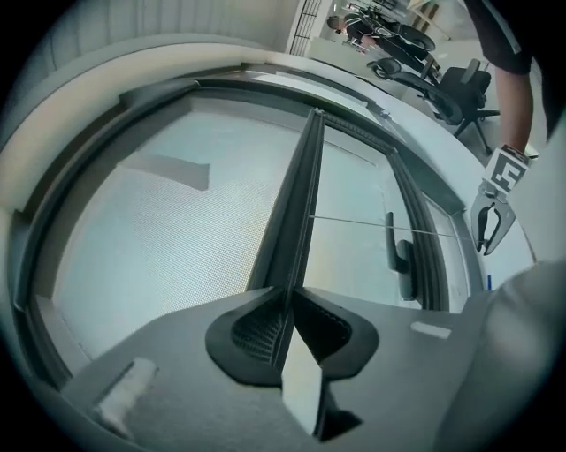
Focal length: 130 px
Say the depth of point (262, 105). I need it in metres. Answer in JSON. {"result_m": 0.34}
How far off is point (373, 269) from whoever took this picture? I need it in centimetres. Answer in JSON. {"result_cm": 21}
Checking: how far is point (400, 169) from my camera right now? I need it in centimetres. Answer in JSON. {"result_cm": 32}
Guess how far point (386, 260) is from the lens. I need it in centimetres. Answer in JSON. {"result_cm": 22}
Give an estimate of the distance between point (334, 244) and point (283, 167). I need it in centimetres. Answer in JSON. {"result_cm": 19}
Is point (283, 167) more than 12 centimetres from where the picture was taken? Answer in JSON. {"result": true}
